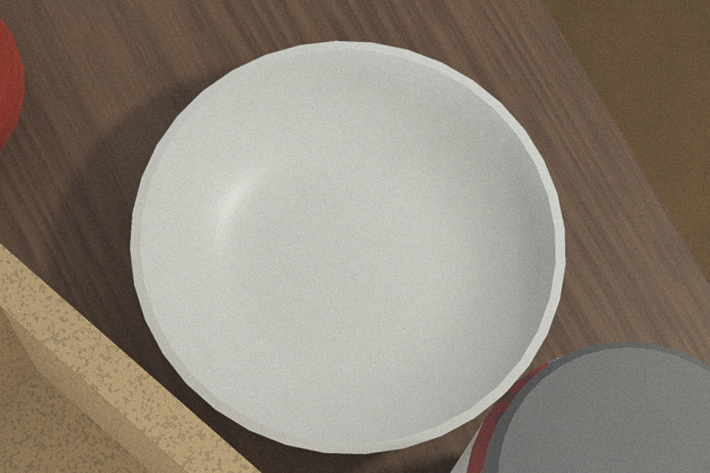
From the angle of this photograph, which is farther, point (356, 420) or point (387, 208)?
point (387, 208)

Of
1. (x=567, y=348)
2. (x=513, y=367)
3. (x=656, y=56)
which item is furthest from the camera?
(x=656, y=56)

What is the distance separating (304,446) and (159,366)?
0.061m

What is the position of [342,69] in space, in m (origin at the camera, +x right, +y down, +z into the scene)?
(-0.004, -0.054, 0.500)

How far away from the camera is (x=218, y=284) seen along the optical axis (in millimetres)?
491

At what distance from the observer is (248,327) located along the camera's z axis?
19.23 inches

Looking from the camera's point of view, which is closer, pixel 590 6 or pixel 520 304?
pixel 520 304

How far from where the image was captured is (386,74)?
501mm

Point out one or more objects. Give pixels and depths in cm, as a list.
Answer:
- bowl (347, 247): 50.0 cm

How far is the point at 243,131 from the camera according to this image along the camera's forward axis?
0.500 meters

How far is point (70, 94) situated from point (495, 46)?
0.473ft

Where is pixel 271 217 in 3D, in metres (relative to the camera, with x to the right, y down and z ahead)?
(-0.027, -0.006, 0.502)

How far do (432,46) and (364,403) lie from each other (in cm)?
12.9

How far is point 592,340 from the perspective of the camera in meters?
0.499

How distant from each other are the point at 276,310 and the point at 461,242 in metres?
0.064

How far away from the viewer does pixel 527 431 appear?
13.83 inches

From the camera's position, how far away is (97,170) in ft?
1.666

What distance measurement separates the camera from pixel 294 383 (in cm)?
48.1
